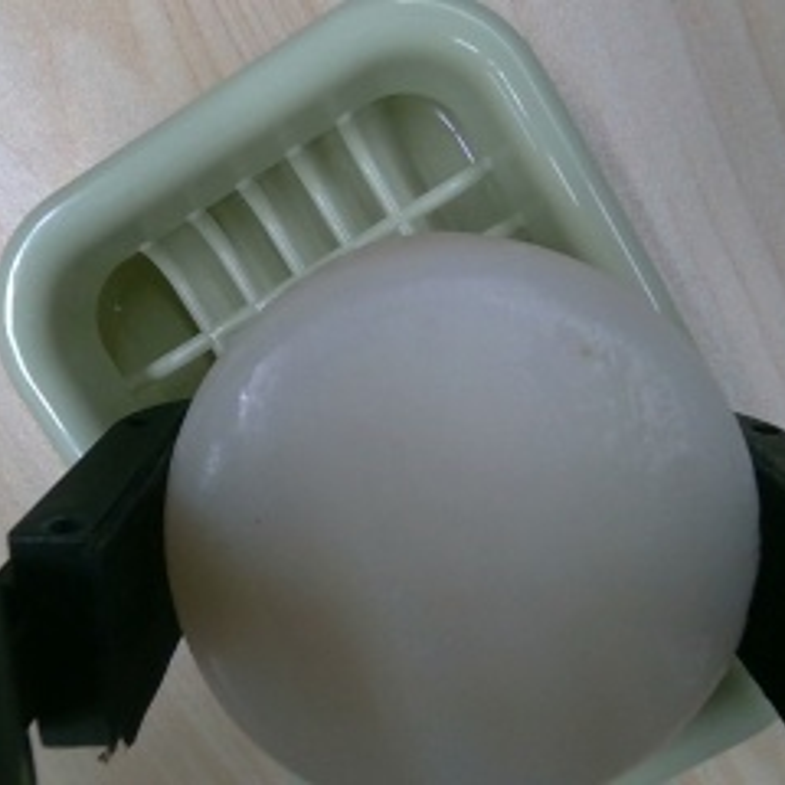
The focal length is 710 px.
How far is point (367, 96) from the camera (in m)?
0.096
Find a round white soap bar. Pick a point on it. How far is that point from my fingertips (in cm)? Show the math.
Where the fingertips would meet: pixel (424, 433), depth ≈ 11.2 cm
Round white soap bar: pixel (462, 538), depth ≈ 6.9 cm
Ahead = object depth - fingertip depth = 6.9 - 11.2 = -4.3 cm
Right of the fingertips ≈ 0.0 cm
Down from the fingertips ≈ 0.8 cm
Total distance = √(ahead² + right² + down²) = √((-4.3)² + 0.0² + 0.8²) = 4.4 cm
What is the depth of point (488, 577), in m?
0.070
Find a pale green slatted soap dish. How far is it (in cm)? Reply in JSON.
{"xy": [390, 132], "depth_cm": 10.9}
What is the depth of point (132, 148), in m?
0.094
